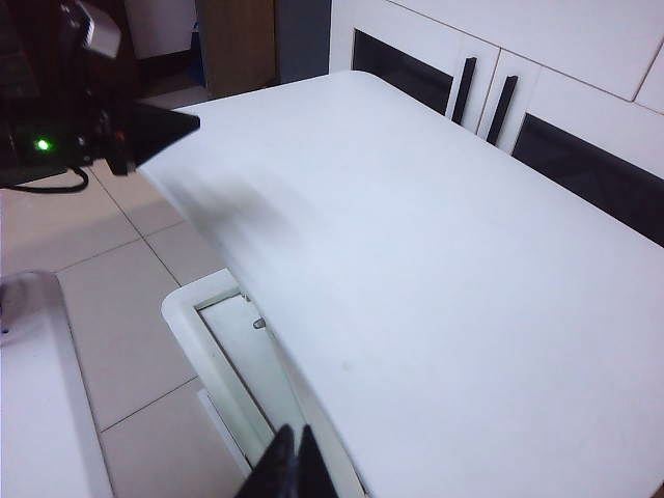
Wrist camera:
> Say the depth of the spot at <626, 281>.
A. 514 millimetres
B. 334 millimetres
A
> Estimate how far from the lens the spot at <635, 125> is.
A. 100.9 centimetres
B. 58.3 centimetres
B
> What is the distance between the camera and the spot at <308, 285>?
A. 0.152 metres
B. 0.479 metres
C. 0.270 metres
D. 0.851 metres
B
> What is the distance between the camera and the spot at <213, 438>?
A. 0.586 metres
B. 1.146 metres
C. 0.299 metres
B
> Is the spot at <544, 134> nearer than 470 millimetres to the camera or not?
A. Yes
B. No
B
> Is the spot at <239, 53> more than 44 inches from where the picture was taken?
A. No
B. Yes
B
